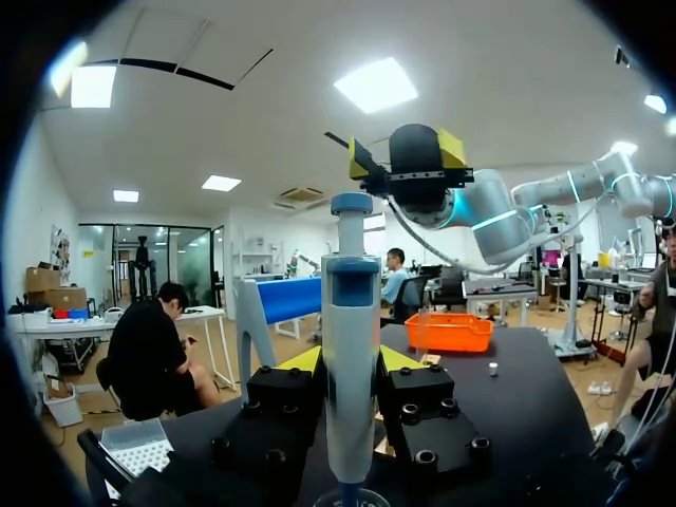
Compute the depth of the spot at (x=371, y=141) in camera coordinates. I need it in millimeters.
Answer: 2575 mm
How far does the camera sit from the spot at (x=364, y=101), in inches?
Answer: 67.5 in
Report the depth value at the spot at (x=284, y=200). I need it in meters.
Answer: 4.664 m
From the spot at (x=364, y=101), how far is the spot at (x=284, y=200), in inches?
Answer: 131.5 in
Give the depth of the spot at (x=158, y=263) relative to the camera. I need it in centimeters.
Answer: 397.6 cm
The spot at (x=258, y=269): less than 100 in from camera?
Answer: no
